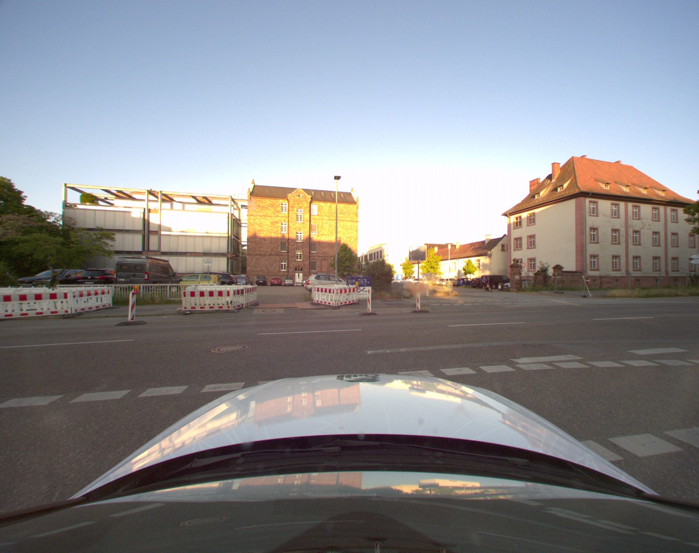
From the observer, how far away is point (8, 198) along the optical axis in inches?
1466

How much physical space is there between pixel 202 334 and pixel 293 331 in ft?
7.67

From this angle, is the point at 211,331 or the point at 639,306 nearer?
the point at 211,331

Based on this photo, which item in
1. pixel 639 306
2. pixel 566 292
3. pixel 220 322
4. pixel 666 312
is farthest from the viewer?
pixel 566 292

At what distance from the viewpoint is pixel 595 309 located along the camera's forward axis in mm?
12586

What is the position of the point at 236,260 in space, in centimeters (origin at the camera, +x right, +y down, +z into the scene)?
(-2442, -287, 5423)

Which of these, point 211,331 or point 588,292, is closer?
point 211,331

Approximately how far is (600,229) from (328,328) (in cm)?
4006

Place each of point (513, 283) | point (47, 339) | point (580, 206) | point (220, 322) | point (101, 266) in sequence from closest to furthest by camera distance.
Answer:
point (47, 339), point (220, 322), point (513, 283), point (580, 206), point (101, 266)

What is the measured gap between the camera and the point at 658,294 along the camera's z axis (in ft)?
69.7

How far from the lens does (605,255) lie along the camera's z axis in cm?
3227

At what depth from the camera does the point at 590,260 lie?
31.6m

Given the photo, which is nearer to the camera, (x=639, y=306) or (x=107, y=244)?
(x=639, y=306)

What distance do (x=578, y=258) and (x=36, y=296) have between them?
4538 centimetres

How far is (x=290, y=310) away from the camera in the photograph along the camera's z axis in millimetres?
12557

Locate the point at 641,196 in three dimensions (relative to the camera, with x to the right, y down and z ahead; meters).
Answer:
(36.76, -9.87, 33.43)

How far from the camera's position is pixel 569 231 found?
3280cm

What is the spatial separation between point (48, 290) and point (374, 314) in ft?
50.5

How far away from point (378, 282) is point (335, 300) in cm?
704

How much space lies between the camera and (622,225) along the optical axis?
109 feet

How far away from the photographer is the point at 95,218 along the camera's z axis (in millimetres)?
44916

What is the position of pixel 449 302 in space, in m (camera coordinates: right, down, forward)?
(5.89, 1.69, 16.19)

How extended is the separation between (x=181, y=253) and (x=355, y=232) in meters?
33.4
